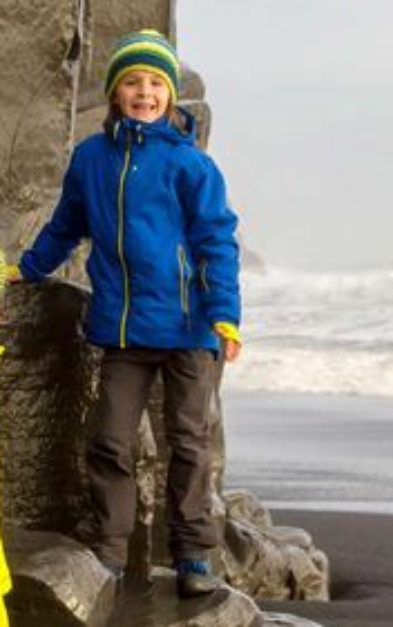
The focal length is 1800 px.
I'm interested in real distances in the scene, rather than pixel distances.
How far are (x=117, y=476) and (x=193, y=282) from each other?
0.55m

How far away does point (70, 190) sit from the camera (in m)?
4.95

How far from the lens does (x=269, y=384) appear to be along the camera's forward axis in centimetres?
2317

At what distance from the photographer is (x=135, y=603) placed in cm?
450

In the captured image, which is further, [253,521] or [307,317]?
[307,317]

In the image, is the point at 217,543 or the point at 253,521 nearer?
the point at 217,543

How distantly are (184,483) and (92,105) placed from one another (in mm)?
2862

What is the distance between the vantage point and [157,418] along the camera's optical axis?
5.63 m

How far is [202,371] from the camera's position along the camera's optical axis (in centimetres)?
479

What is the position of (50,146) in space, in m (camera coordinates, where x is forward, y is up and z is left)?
(5.71, 0.53, 0.47)

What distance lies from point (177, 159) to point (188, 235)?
21cm

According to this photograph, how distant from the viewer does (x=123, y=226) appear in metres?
4.77

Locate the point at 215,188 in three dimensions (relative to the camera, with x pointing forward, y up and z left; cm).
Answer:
(480, 33, -5)

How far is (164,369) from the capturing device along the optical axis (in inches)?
188

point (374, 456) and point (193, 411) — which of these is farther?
point (374, 456)

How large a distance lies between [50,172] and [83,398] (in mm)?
1045

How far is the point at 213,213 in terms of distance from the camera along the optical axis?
4778mm

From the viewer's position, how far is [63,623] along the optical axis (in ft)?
13.5

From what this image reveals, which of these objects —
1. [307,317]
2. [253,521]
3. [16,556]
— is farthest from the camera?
[307,317]

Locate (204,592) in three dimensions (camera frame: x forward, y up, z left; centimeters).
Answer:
(454, -70, -2)

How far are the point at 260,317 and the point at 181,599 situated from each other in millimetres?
29130

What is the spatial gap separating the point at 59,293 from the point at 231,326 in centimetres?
57

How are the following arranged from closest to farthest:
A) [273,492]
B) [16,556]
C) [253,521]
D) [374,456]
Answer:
[16,556], [253,521], [273,492], [374,456]
